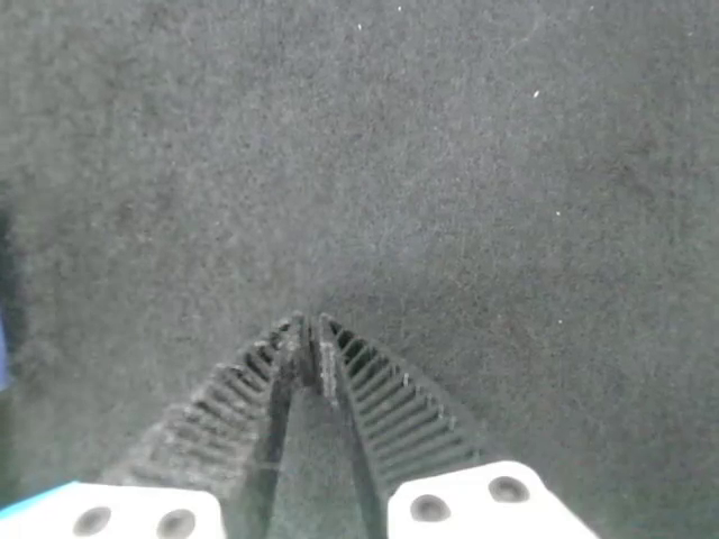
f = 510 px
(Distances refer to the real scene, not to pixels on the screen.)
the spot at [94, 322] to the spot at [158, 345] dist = 1.6 cm
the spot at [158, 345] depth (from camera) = 12.6 cm
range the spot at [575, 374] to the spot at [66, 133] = 14.0 cm
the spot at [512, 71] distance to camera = 12.9 cm
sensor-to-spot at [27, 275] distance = 12.4 cm
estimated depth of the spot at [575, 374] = 13.2 cm
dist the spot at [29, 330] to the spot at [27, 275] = 1.3 cm
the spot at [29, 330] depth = 12.4 cm
